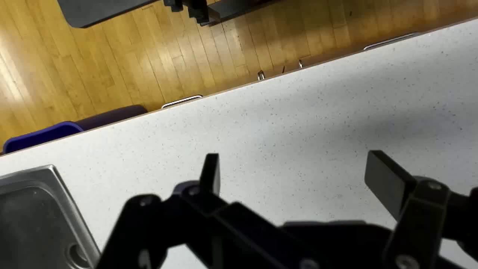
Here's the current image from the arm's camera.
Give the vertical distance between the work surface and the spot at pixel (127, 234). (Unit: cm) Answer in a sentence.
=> Relative to the work surface, the height of the spot at pixel (127, 234) is 38.0 centimeters.
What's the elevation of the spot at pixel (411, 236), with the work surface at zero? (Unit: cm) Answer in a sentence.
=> Measured up from the work surface, the spot at pixel (411, 236) is at 37.6 centimeters.
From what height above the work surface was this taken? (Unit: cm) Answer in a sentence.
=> The camera is 44.9 centimeters above the work surface.
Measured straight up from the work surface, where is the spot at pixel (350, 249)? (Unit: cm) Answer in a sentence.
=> Relative to the work surface, the height of the spot at pixel (350, 249) is 37.5 centimeters.
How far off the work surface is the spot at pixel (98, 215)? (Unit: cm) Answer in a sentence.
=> Relative to the work surface, the height of the spot at pixel (98, 215) is 0.0 centimeters.
